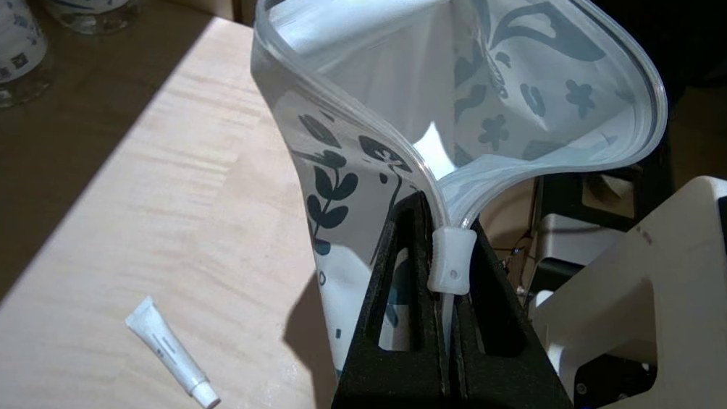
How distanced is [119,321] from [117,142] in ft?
0.419

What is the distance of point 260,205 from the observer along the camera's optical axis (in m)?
0.324

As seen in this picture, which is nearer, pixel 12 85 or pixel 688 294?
pixel 688 294

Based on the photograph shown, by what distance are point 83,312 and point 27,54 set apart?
0.572 feet

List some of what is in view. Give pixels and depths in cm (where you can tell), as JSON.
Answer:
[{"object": "small white toothpaste tube", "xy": [171, 353], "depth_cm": 26.5}, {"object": "small white plastic zip slider", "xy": [450, 261]}]

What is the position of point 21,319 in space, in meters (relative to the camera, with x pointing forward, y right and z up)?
(0.272, -0.193, -0.065)

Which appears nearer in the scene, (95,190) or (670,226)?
(670,226)

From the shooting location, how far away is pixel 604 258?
0.301 meters

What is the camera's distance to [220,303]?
0.942 feet

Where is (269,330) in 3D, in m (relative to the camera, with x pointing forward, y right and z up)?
(0.283, -0.056, -0.076)

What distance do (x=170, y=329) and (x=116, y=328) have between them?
3.1cm

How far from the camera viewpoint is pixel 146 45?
38.4cm

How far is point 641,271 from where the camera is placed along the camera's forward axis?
251 millimetres

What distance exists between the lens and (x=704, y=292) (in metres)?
0.197

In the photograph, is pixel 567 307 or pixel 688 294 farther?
pixel 567 307

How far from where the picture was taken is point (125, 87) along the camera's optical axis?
14.15 inches

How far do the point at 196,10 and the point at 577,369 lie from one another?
44.0 centimetres

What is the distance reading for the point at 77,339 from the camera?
271 millimetres
